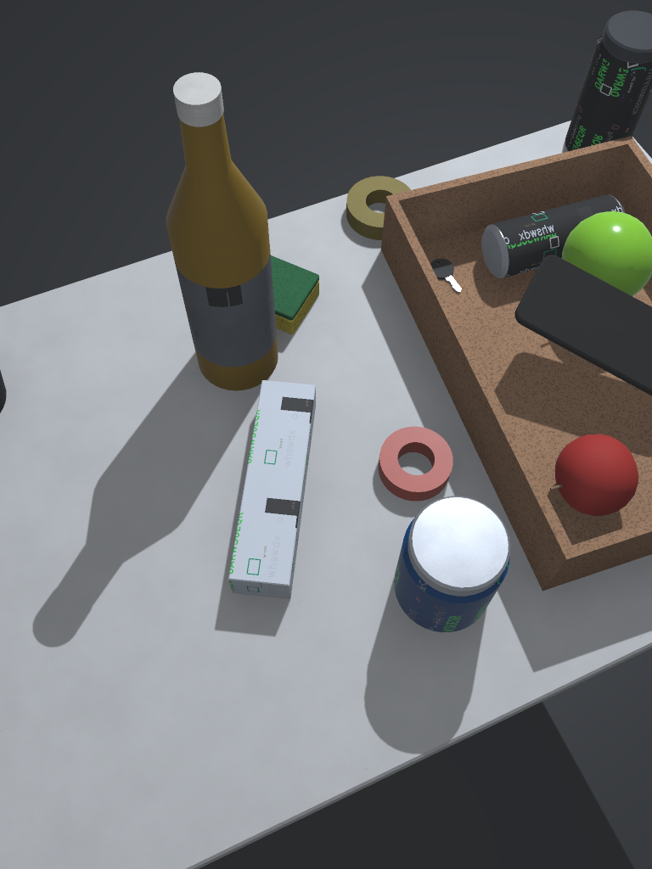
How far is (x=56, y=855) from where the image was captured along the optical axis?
58.3 cm

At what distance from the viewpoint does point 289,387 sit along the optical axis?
2.383ft

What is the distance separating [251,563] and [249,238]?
0.248m

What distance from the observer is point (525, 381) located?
2.527 ft

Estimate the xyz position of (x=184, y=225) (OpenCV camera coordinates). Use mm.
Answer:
(-101, -150, 594)

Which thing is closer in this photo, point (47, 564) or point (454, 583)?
point (454, 583)

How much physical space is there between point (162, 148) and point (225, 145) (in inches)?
57.52

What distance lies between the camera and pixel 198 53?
2.062m

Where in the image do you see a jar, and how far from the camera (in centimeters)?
(615,82), 80.9 centimeters

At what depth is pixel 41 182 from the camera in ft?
6.074

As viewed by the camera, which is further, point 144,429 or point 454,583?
point 144,429

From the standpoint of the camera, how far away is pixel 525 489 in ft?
2.138

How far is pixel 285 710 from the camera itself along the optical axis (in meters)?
0.631

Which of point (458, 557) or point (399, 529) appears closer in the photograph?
point (458, 557)

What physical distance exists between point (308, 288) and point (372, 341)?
0.079m

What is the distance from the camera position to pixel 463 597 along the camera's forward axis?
58.5cm

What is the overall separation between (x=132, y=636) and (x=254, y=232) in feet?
1.077

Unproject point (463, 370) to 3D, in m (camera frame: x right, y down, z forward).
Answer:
(0.118, -0.055, 0.712)
